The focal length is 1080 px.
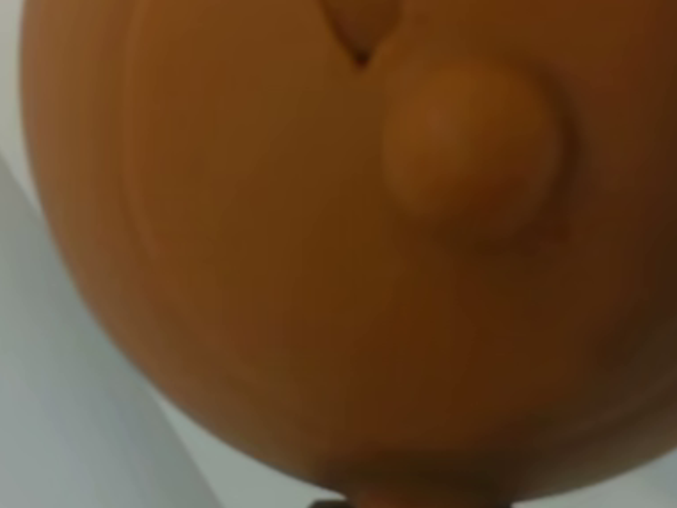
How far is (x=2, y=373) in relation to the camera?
1.211 feet

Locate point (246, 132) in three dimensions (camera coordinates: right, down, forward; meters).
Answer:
(-0.007, -0.010, 0.085)

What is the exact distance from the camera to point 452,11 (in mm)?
80

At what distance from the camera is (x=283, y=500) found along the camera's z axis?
340mm

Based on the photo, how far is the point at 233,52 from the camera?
0.084 metres

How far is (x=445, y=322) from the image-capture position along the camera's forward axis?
0.087 metres

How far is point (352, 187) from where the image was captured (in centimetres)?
8.5

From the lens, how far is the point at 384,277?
0.284ft

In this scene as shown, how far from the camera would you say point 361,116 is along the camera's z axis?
83mm

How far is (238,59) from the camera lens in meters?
0.084

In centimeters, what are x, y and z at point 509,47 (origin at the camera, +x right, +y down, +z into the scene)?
(1.3, -1.5, 8.0)

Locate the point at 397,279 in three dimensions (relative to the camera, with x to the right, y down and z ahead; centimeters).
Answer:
(0.5, 0.2, 8.6)
